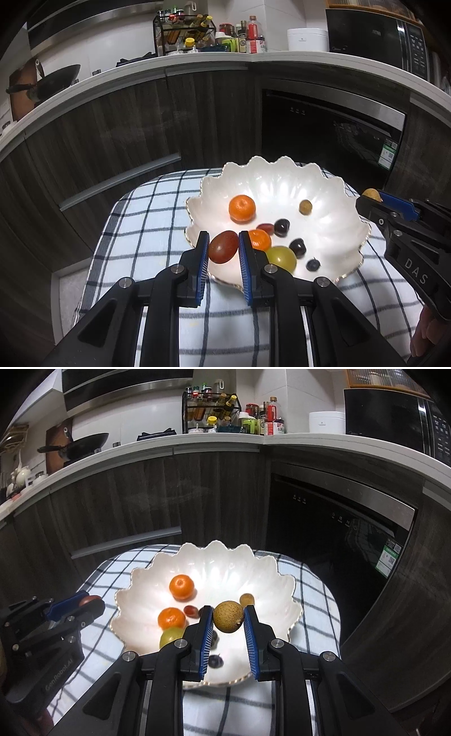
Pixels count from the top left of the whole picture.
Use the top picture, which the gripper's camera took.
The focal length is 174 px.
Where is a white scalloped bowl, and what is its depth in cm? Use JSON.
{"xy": [333, 183], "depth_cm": 28.2}
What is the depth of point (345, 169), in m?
0.486
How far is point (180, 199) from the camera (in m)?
0.367
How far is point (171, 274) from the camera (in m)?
0.071
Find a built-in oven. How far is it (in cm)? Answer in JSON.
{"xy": [333, 135], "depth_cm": 47.5}
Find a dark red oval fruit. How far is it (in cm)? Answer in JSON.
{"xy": [222, 246], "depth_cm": 11.2}
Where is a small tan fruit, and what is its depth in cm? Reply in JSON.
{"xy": [305, 205], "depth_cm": 29.2}
